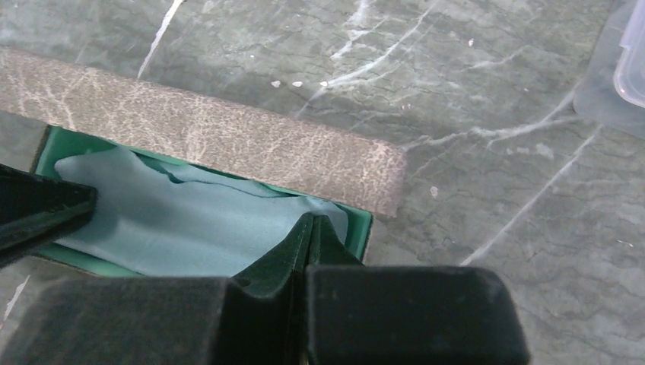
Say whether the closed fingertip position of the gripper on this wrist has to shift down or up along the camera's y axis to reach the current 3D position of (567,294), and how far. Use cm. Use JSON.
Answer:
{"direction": "down", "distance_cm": 3.2}

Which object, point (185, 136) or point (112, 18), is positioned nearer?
point (185, 136)

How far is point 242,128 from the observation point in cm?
8.6

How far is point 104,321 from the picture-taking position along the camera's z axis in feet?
0.100

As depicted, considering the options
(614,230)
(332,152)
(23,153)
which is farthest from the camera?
(23,153)

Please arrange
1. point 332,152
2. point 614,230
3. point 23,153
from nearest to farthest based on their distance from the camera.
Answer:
point 332,152, point 614,230, point 23,153

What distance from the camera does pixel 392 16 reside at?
16.4 cm

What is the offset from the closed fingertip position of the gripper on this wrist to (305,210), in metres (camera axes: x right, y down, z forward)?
(-0.005, -0.005, 0.003)

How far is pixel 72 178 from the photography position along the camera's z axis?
0.520ft

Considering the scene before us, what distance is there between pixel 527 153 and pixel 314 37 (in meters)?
0.117

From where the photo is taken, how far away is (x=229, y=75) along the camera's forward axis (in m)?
0.168

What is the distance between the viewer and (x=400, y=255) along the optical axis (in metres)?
0.153

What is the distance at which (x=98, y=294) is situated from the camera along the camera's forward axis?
3.2 centimetres

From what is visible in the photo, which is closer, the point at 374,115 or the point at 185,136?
the point at 185,136

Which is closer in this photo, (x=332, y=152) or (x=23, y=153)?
(x=332, y=152)

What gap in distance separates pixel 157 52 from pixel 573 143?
21.1 centimetres

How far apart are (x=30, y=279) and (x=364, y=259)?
6.63 inches

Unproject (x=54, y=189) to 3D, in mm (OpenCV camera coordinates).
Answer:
(-120, 4, 143)

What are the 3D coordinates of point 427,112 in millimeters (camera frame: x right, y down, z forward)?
(47, -33, 158)

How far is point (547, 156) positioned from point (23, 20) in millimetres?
281

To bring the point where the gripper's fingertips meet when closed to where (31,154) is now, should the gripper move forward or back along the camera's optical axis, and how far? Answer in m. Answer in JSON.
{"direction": "forward", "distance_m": 0.023}

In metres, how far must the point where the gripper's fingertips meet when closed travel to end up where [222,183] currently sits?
0.048

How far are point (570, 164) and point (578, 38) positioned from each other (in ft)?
0.202

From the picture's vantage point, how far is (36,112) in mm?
90

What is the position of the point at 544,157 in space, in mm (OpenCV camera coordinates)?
(101, -11, 152)

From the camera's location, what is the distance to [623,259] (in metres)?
0.146

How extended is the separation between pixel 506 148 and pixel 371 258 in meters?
0.082
